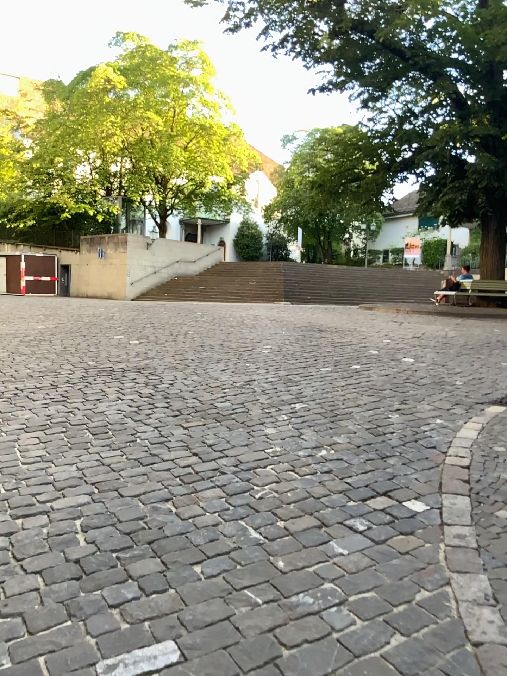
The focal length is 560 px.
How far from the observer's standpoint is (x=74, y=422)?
431cm

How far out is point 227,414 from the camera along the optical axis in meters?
4.64

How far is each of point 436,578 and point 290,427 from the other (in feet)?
6.72

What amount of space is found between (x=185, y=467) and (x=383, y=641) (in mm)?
1775

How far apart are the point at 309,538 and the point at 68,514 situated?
3.97ft

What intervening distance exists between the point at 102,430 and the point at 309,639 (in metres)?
2.56

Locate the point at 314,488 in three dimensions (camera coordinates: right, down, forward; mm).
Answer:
(361, 922, 3270)

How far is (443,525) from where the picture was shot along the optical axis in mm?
2846

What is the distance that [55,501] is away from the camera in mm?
2965

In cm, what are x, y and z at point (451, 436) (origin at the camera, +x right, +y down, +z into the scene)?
(150, 79, 421)

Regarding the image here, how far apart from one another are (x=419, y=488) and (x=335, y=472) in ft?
1.69

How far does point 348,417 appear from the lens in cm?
466

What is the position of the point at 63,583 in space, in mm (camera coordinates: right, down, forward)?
(-763, 1021, 2260)

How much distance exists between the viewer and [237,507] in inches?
118

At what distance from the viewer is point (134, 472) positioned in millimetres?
3398

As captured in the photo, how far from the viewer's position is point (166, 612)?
2098 mm

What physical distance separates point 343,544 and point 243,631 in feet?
2.62

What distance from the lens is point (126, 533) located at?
2670 millimetres
